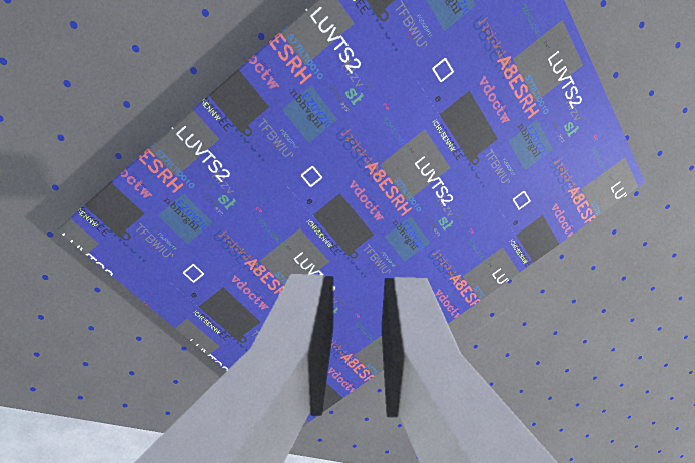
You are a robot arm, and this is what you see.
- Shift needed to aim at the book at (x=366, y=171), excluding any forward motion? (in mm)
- 2 mm right and 14 mm up
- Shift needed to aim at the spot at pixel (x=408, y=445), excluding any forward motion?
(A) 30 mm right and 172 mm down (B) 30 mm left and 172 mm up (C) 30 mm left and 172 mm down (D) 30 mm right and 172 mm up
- A
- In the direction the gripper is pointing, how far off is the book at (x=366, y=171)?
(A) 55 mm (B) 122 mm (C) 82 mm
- C
